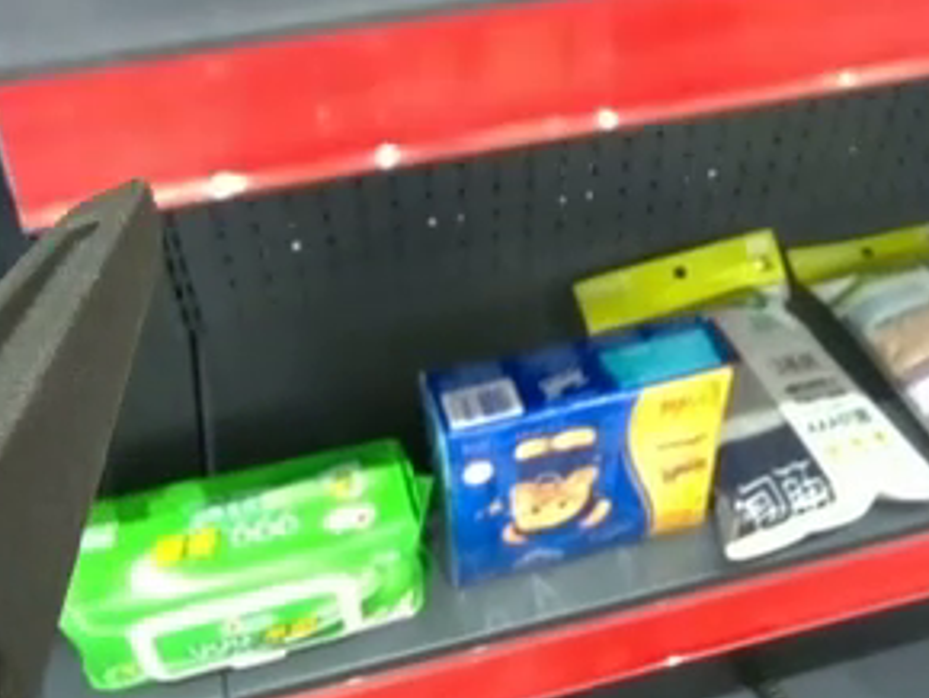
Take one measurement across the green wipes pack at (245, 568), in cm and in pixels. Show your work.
Actual size ≈ 10.4 cm
Edge pixels: (226, 476), (265, 661)
Size in pixels = √((265 - 226)² + (661 - 476)²) = 189 px
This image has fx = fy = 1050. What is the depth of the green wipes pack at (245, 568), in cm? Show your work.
Depth = focal length × actual size / size in pixels = 1050 × 10.4 / 189 = 57.8 cm
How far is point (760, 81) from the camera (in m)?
0.332
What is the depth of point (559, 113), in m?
0.319
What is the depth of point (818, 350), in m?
0.708
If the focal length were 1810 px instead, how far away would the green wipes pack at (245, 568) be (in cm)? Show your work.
Depth = focal length × actual size / size in pixels = 1810 × 10.4 / 189 = 99.6 cm
